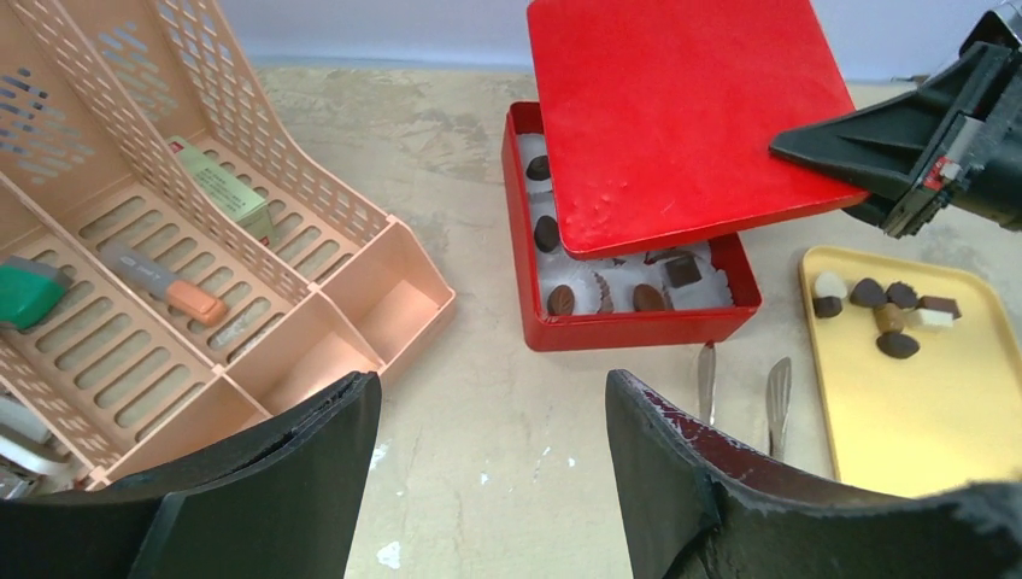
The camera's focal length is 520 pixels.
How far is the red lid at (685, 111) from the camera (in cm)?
33.9
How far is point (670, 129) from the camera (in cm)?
34.7
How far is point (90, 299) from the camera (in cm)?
42.2
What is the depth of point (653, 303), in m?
0.48
